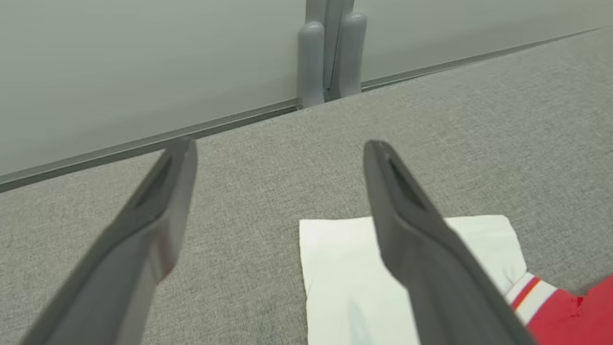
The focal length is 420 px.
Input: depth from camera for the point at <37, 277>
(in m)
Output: 0.259m.
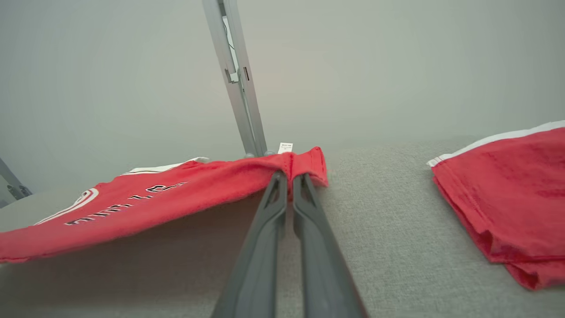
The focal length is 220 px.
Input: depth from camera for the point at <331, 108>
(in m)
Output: 0.642m.
